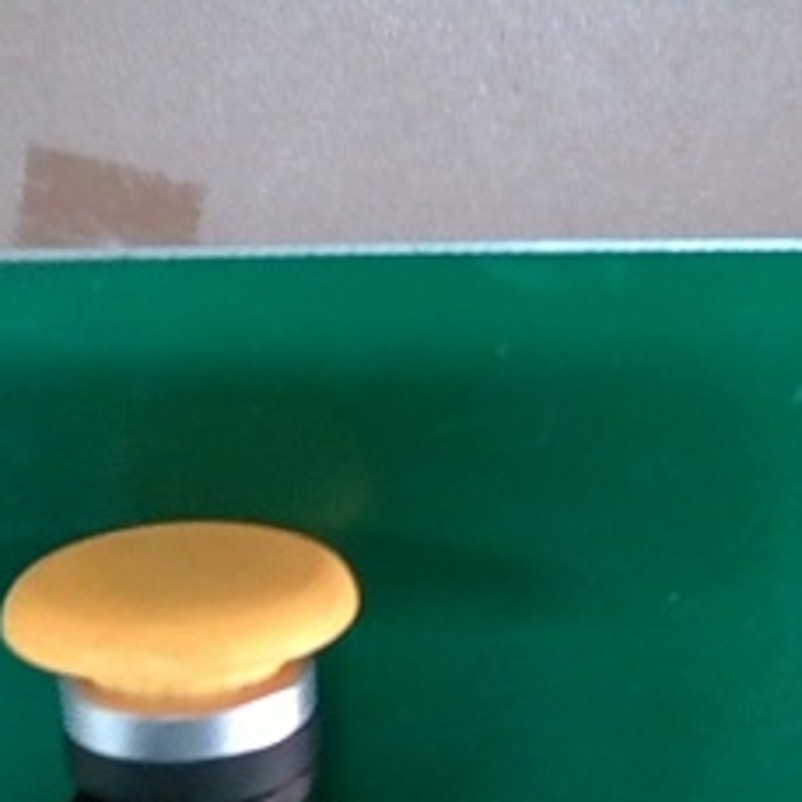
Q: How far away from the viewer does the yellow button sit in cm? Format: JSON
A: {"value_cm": 14.8}
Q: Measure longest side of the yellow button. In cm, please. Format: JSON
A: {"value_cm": 3.9}
